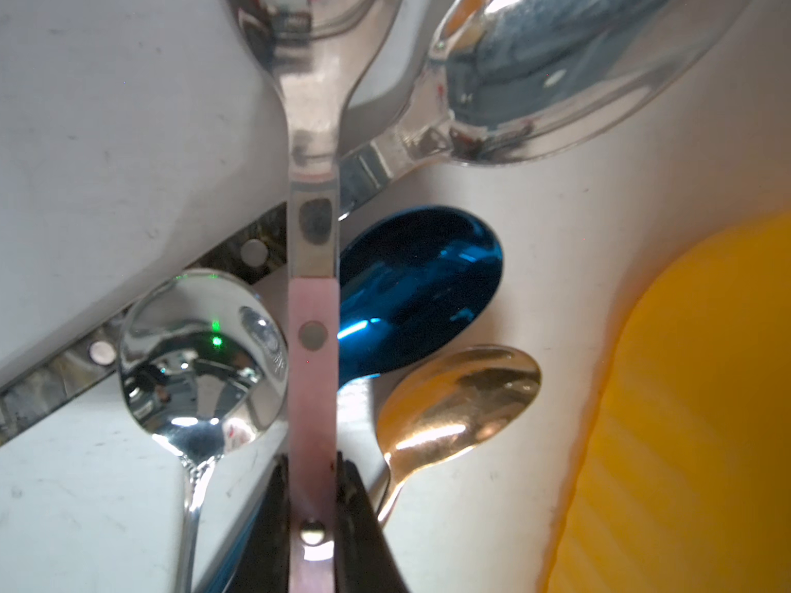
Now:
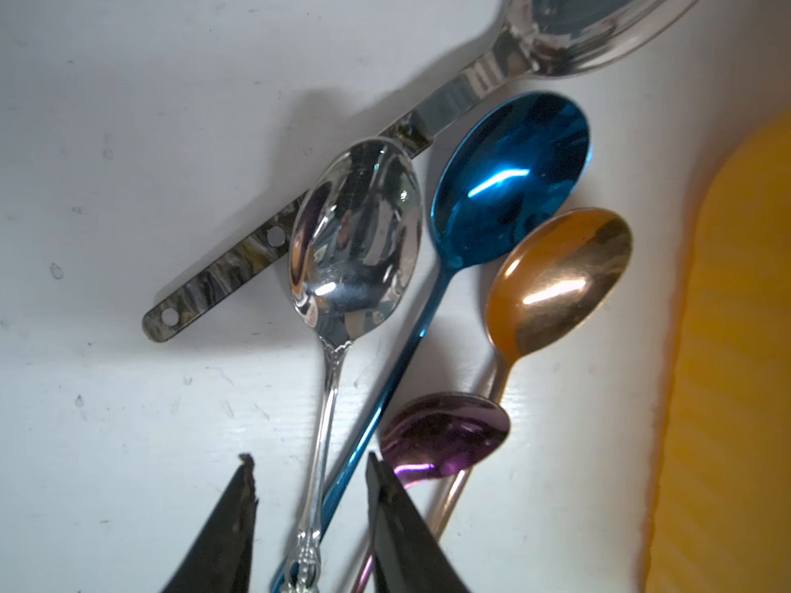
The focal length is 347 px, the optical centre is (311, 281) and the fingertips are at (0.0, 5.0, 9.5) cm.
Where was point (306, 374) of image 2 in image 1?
[168, 485]
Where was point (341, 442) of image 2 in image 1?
[213, 552]
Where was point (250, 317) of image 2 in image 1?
[89, 427]
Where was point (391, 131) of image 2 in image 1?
[252, 231]
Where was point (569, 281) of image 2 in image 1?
[453, 425]
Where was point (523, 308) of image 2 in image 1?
[412, 439]
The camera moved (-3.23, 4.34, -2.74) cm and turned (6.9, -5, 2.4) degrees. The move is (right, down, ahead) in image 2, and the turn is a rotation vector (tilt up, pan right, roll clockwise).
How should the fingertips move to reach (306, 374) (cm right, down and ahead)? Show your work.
Same point in image 1: (168, 485)
Lens distortion: small
Without the rotation = (168, 485) rotated by (-6.9, 5, -2.4) degrees = (202, 544)
Parallax in y = 544 - 374 = 170 px
Pixels from centre = 544 - 281 = 263 px
Depth = (focal length · move down - pixels from centre · move ahead) / parallax = (347 · 4.34 - 263 · (-2.74)) / 170 = (1505.98 - (-720.62)) / 170 = 2226.6 / 170 = 13.1 cm
Right of the camera ≈ -0.2 cm
Down from the camera ≈ 3.3 cm
From the fingertips = (right, down, depth) - fingertips = (-0.2, 3.3, 13.1) - (0.0, 5.0, 9.5) = (-0.2, -1.7, 3.6) cm
Is that point where the fingertips would close? no
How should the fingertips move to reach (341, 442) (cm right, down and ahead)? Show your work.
Same point in image 1: (213, 552)
Lens distortion: small
Without the rotation = (213, 552) rotated by (-6.9, 5, -2.4) degrees = (249, 624)
Parallax in y = 624 - 442 = 182 px
Pixels from centre = 624 - 281 = 343 px
Depth = (focal length · move down - pixels from centre · move ahead) / parallax = (347 · 4.34 - 343 · (-2.74)) / 182 = (1505.98 - (-939.82)) / 182 = 2445.8 / 182 = 13.4 cm
Right of the camera ≈ 1.2 cm
Down from the camera ≈ 5.9 cm
From the fingertips = (right, down, depth) - fingertips = (1.2, 5.9, 13.4) - (0.0, 5.0, 9.5) = (1.2, 0.9, 3.9) cm
Is that point where the fingertips would close? no
